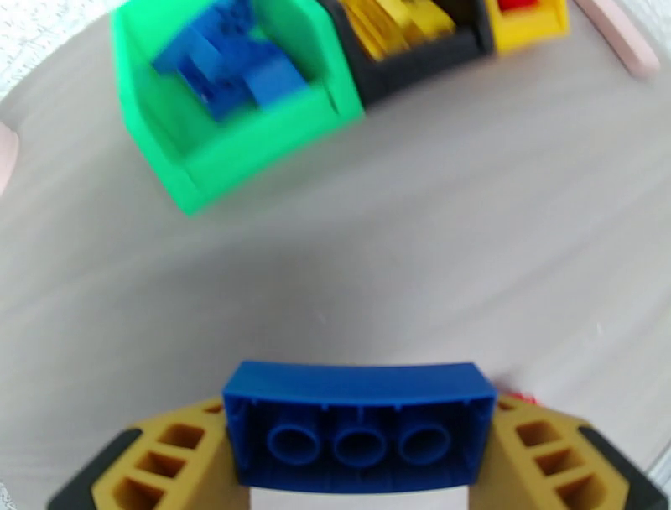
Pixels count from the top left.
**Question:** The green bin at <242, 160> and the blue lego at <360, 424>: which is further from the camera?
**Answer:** green bin

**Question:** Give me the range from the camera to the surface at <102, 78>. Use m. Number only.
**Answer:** 0.241

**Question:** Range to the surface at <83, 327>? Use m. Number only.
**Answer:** 0.186

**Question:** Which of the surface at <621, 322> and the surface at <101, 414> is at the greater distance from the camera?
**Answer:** surface at <621, 322>

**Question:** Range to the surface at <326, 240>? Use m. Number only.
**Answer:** 0.208

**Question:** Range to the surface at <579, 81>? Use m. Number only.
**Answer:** 0.254

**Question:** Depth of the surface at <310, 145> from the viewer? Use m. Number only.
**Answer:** 0.223

